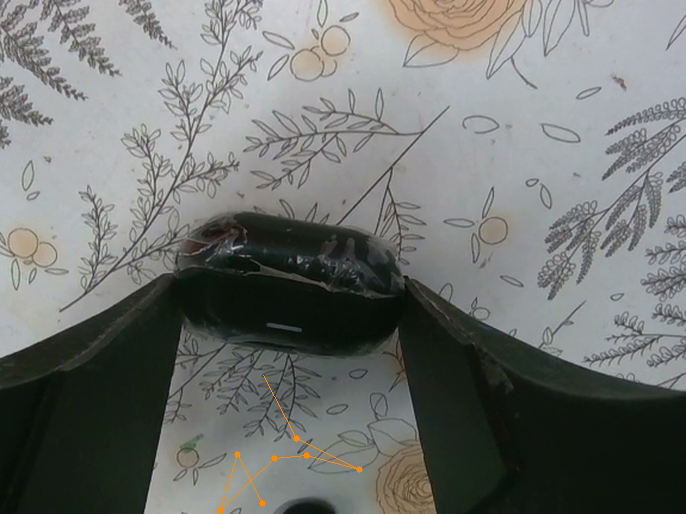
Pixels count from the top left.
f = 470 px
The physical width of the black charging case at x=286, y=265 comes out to 0.036 m.
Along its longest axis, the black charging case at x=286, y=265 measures 0.063 m.
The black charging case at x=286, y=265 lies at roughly 0.124 m from the camera.
